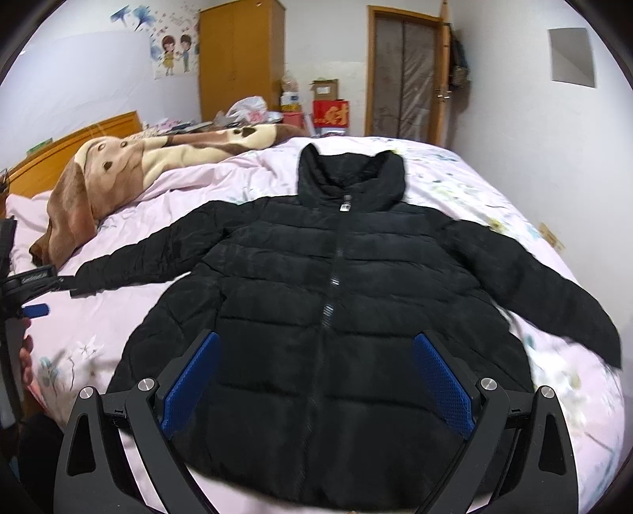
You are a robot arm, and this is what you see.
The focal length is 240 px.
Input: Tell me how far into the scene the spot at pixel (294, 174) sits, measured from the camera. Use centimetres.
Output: roughly 72.3 centimetres
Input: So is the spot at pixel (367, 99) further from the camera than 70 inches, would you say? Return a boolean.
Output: true
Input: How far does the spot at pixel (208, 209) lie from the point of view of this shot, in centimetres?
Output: roughly 47.8 centimetres
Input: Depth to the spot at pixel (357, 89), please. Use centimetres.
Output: roughly 220.8 centimetres
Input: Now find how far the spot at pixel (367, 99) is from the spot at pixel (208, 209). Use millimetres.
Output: roughly 2689 millimetres
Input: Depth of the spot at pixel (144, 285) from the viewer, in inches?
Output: roughly 15.4 inches
